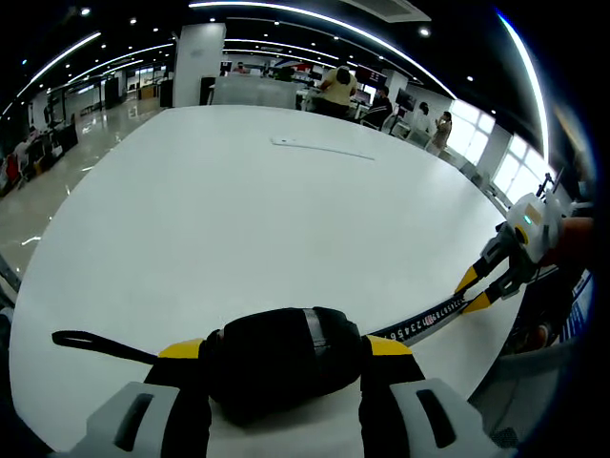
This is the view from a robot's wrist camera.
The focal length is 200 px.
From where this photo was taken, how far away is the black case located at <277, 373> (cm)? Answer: 7 centimeters
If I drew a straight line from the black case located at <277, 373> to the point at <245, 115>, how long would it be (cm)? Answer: 75 centimeters
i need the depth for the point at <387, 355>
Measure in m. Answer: 0.08 meters
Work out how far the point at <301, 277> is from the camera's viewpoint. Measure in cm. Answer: 19 centimeters
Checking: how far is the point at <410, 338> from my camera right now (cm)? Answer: 15 centimeters
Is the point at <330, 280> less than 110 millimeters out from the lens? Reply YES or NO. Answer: NO
